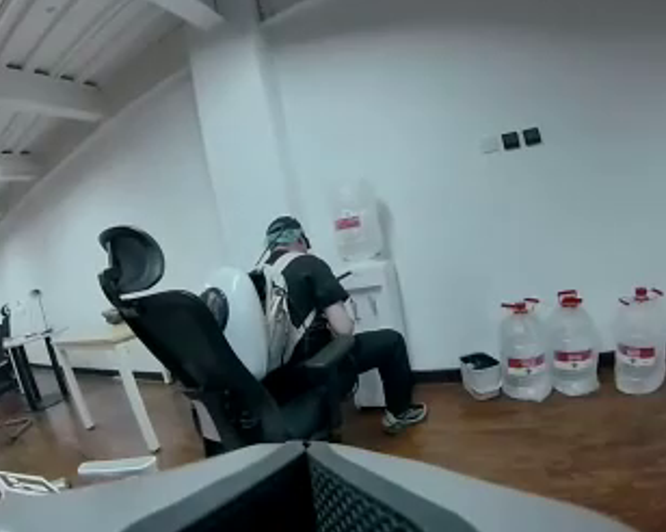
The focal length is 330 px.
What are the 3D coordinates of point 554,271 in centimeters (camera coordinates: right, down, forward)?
(125.4, 2.1, 166.8)

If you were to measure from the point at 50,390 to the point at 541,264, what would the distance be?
4921 mm

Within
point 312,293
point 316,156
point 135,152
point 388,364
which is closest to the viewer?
point 312,293

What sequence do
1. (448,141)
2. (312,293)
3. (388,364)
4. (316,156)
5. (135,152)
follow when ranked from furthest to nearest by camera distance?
(135,152) → (316,156) → (448,141) → (388,364) → (312,293)

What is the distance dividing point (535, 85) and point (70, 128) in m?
4.18

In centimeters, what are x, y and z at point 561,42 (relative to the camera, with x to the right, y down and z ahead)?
(128.3, -125.1, 143.6)

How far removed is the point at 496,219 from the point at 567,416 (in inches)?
42.93

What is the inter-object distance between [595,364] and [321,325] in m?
1.50

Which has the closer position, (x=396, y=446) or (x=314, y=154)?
(x=396, y=446)

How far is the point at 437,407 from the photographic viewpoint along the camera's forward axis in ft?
5.57

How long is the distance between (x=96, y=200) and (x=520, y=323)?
3.67 metres

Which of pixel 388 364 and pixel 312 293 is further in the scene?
pixel 388 364

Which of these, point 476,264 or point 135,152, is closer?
point 476,264

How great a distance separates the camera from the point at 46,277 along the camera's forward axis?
3358 millimetres

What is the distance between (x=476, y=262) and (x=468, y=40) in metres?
1.29

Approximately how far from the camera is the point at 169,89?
2274 mm

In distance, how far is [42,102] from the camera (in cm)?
198.9

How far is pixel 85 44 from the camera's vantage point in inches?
74.82

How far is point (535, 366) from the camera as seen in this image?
153.4 centimetres

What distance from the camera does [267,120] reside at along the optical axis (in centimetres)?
188.7

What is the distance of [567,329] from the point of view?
1.51 meters

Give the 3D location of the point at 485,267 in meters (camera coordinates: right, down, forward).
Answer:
(0.878, 0.002, 1.798)

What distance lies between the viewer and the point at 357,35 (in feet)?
5.93
